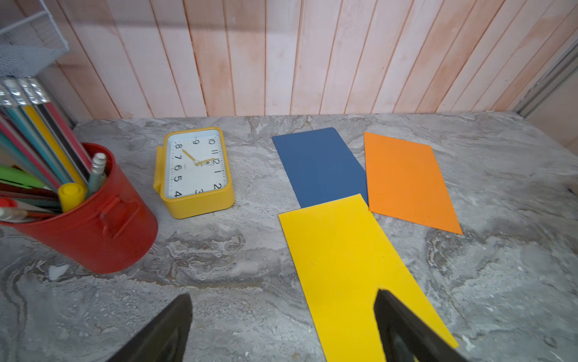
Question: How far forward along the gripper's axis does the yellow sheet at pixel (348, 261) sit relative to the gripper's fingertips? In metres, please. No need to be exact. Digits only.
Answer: 0.14

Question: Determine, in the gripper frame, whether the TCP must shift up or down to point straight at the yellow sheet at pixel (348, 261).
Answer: down

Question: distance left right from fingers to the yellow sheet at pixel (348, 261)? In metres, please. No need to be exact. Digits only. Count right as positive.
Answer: +0.09

